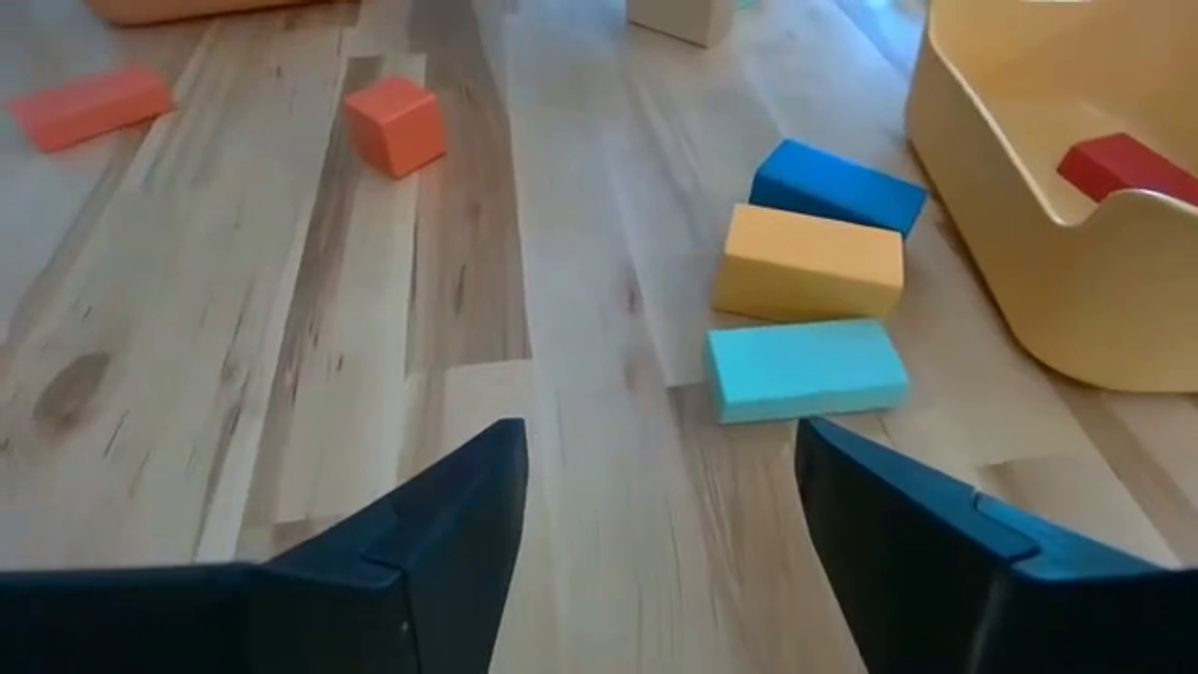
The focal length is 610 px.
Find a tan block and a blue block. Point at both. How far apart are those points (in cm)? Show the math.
Tan block: at (813, 268), depth ≈ 20.4 cm
Blue block: at (813, 367), depth ≈ 19.5 cm
Difference across the image ≈ 3.3 cm
Depth difference = 20.4 − 19.5 = 0.9 cm
Distance = √(difference across the image² + depth difference²) = √(3.3² + 0.9²) = 3.4 cm
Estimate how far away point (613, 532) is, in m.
0.18
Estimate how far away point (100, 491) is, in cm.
18.0
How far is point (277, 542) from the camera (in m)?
0.17
